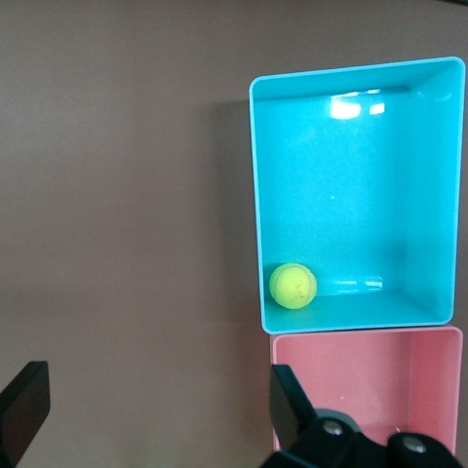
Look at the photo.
Should I tell someone to clear more table space for the yellow-green tennis ball than for the blue bin @ (357, 145)?
no
Would pulling the pink bin @ (392, 379) to the left bring it closer to the centre of the photo?
yes
Which way should the blue bin @ (357, 145) be pushed to move it toward the nearest side edge of the photo, left or right?
right
